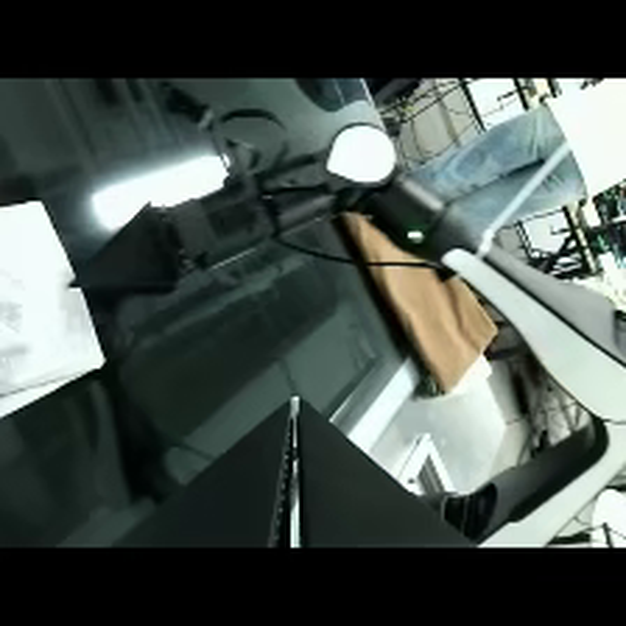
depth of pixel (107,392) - 0.544 m
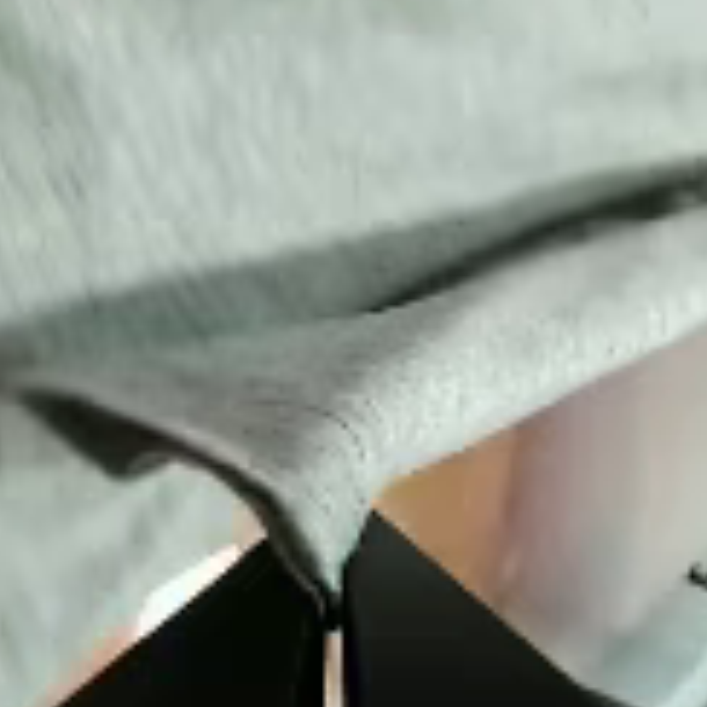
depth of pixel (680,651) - 0.754 m
